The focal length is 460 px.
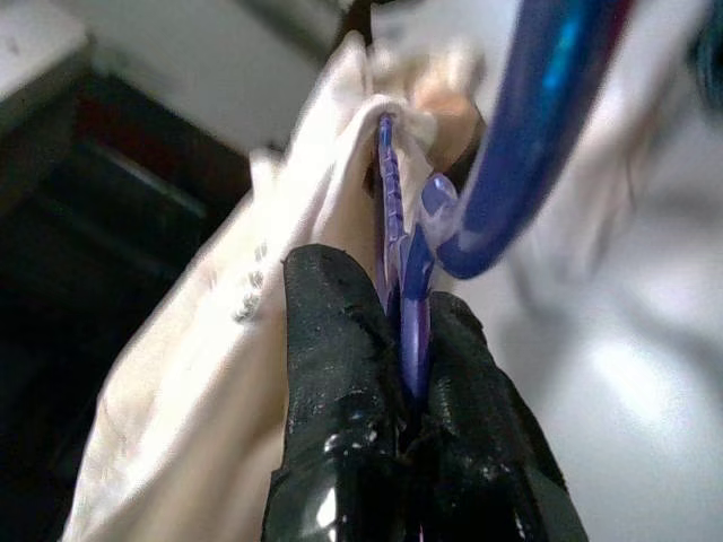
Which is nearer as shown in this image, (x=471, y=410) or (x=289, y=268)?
(x=471, y=410)

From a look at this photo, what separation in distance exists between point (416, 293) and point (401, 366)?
12 millimetres

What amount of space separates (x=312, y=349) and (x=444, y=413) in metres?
0.02

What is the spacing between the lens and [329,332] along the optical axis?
0.209ft

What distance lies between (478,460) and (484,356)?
0.02 m

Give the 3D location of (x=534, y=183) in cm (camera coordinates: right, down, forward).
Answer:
(2.3, -1.1, 6.0)

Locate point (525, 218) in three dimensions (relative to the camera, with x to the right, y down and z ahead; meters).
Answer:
(0.023, -0.007, 0.061)

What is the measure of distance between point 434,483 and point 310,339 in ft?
0.08

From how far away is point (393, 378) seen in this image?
0.195 feet

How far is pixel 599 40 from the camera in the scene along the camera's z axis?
2.22 inches

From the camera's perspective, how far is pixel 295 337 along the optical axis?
0.07 m

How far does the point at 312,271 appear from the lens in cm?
8.0

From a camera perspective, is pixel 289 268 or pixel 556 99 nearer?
pixel 556 99

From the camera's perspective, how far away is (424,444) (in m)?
0.06

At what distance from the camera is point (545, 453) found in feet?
0.20

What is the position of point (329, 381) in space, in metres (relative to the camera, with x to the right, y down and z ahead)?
(-0.004, 0.015, 0.059)

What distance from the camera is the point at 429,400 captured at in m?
0.06

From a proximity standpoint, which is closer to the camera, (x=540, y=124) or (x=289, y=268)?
(x=540, y=124)

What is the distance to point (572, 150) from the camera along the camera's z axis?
62mm
